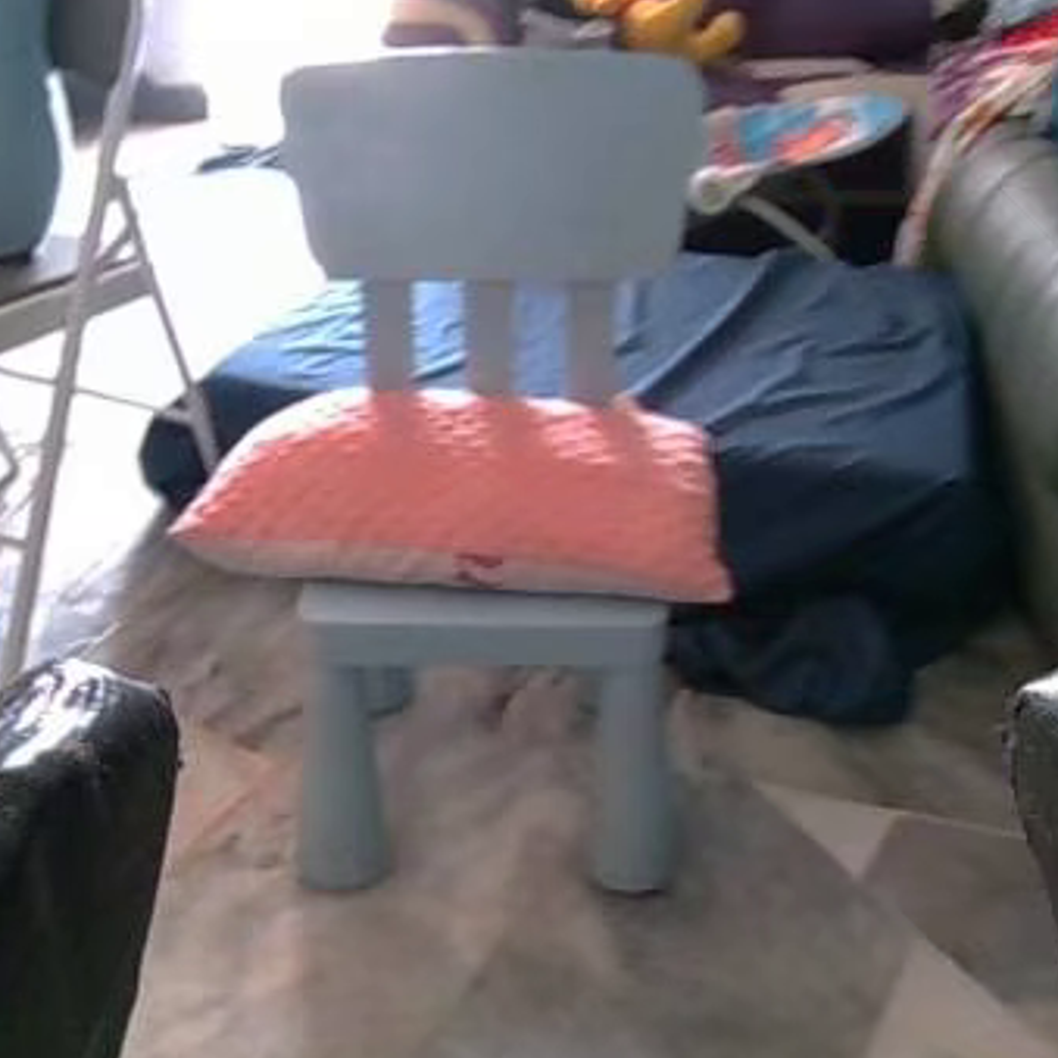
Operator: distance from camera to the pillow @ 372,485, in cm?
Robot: 101.4 centimetres.
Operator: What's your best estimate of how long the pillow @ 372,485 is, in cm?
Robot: 40.6 centimetres.
